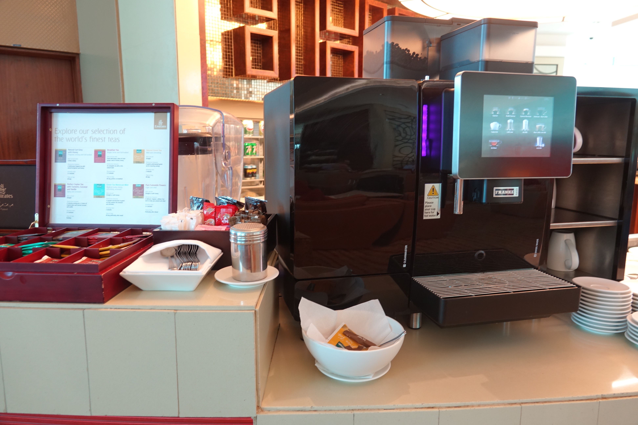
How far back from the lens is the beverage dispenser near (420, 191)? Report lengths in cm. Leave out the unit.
114.2
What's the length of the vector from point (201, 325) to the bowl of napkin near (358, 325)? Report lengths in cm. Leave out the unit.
35.4
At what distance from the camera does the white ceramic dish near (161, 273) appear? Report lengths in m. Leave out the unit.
0.952
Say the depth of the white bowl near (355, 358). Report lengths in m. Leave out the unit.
0.973
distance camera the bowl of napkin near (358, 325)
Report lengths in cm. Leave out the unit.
111.5
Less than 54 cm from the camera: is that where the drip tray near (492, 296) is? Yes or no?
no
